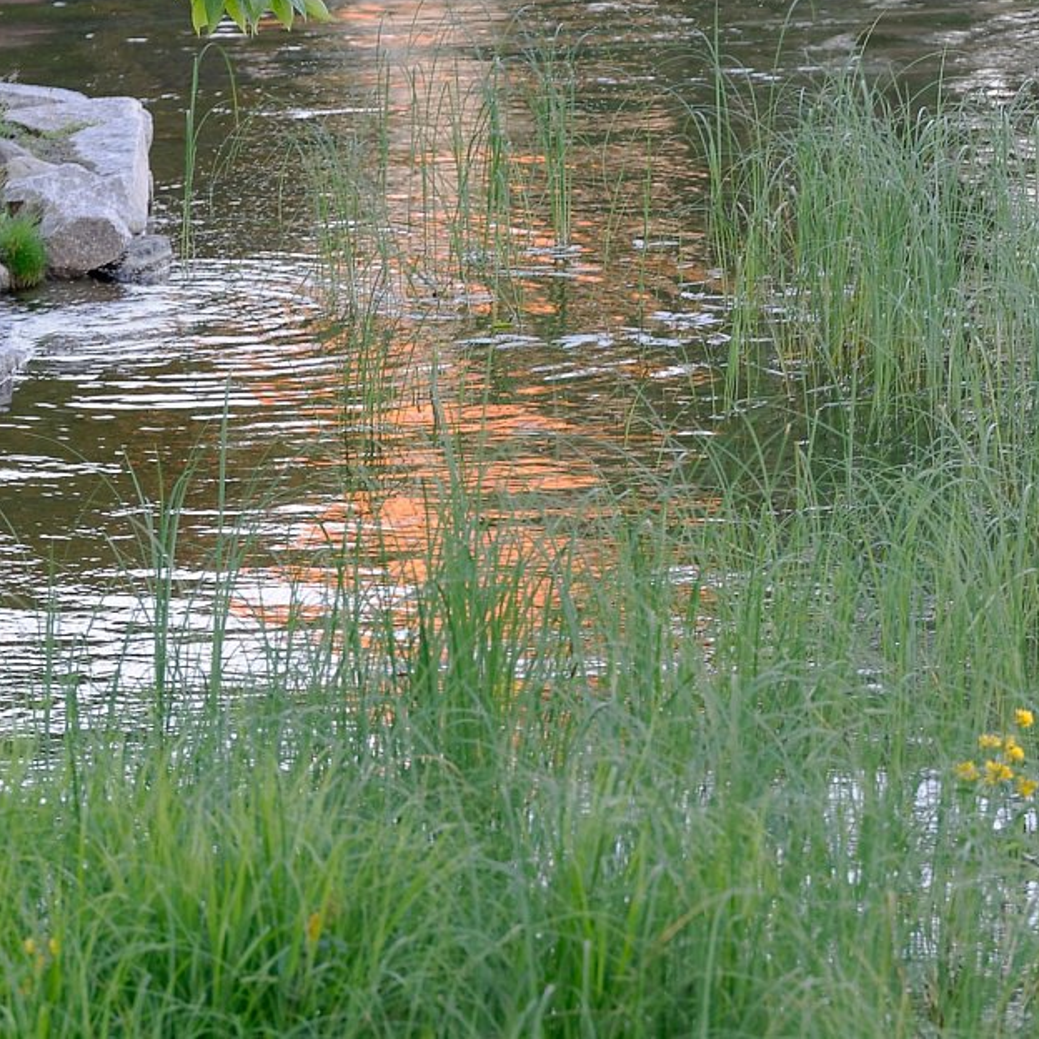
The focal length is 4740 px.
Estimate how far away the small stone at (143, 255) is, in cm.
2192.2
